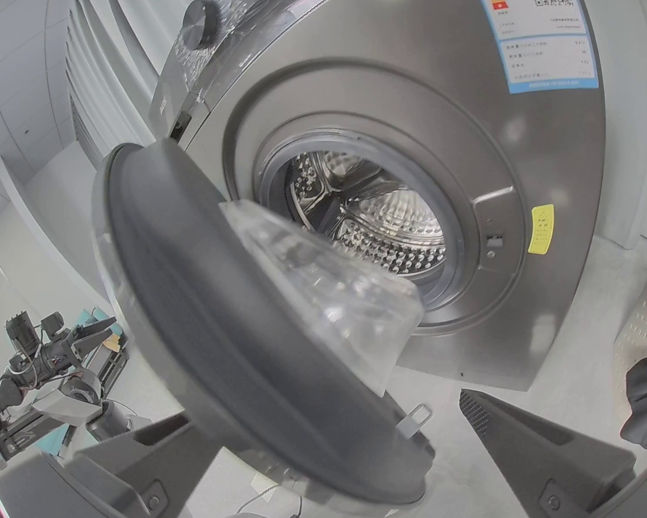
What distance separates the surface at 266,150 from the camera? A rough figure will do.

I'd estimate 28 cm.

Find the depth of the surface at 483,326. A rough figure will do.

It's 27 cm away.

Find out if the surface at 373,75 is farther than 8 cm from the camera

yes

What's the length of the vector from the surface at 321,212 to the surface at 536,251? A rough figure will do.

~52 cm

